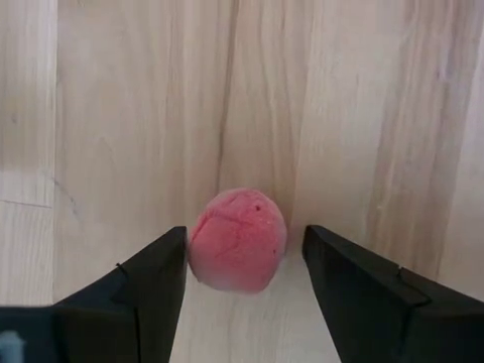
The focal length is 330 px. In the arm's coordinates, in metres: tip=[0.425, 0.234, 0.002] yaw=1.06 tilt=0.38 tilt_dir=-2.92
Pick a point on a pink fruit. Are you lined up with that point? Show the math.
Pink fruit: pixel (238, 240)
Going straight down, the gripper lands at: (246, 237)
Offset right in the image ≈ 0.000 m
Offset up in the image ≈ 0.004 m
Image right, in the arm's axes = (cos(yaw), sin(yaw)) = (cos(1.06), sin(1.06)) = (0.489, 0.872)
Image up, in the arm's axes = (-sin(yaw), cos(yaw)) = (-0.872, 0.489)
Move = offset right × image right + offset up × image up = 0.000 × (0.489, 0.872) + 0.004 × (-0.872, 0.489) = (-0.003, 0.002) m
Goal = tip + move = (0.425, 0.234) + (-0.003, 0.002) = (0.422, 0.236) m
Length of the move = √((-0.003)² + 0.002²) = 0.004 m
Lined up (within 0.02 m)? 0.004 < 0.02, so yes
